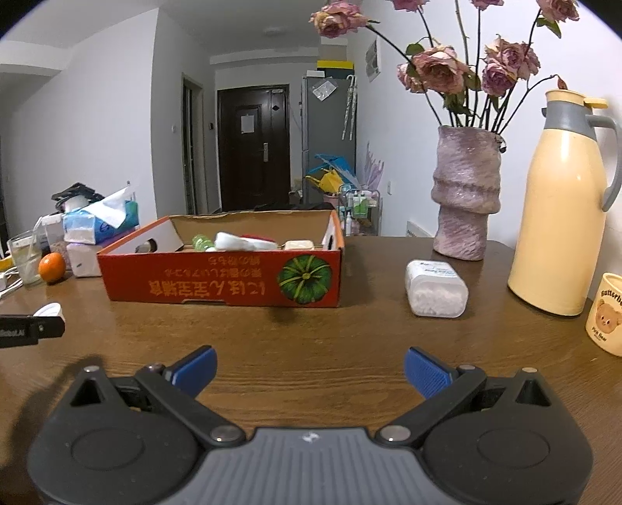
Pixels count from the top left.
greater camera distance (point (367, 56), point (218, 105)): Point (218, 105)
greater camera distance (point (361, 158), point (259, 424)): Point (361, 158)
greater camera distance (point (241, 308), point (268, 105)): Point (268, 105)
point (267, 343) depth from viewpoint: 27cm
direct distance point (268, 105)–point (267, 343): 462cm
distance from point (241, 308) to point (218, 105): 470cm
